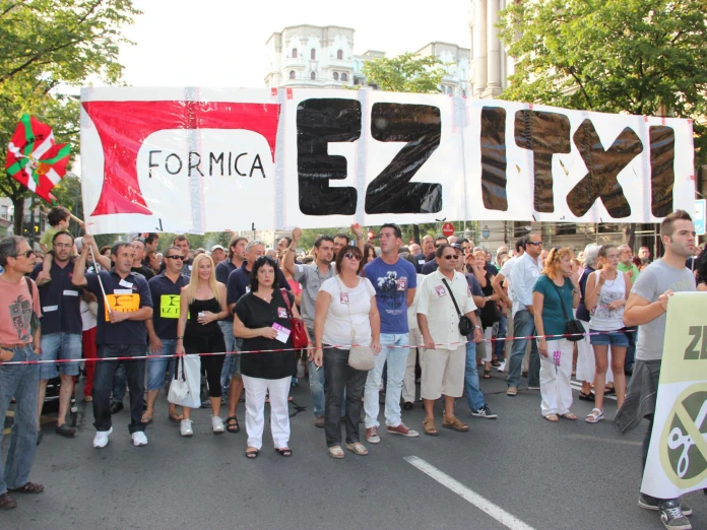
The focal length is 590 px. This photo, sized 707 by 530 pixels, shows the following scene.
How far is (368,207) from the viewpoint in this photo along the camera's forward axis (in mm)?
5857

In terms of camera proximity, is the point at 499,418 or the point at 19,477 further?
the point at 499,418

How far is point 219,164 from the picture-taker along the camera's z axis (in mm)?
5415

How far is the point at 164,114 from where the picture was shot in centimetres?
534

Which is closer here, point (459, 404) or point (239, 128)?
point (239, 128)

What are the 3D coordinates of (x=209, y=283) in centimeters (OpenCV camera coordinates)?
(-158, 21, 651)

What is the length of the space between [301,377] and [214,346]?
135 inches

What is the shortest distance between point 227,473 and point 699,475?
353 cm

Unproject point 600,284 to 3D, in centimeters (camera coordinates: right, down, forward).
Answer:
(290, 23, 700)

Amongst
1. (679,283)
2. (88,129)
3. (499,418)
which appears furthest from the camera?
(499,418)

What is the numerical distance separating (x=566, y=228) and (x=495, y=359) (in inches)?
771

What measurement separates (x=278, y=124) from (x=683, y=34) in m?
16.5

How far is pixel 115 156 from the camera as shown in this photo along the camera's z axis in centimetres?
521

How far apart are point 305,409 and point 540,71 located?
55.8 ft

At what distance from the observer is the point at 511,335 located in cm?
1009

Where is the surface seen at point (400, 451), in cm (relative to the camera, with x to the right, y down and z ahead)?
(44, 175, 559)

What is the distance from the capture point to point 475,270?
9.03 meters

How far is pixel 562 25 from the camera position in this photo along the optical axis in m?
18.2

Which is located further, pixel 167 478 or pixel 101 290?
pixel 101 290

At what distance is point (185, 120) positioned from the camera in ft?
17.6

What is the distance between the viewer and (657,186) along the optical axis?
6.98 meters

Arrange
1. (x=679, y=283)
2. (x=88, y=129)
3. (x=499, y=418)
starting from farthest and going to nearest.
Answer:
1. (x=499, y=418)
2. (x=88, y=129)
3. (x=679, y=283)

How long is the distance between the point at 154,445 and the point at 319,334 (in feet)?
6.58
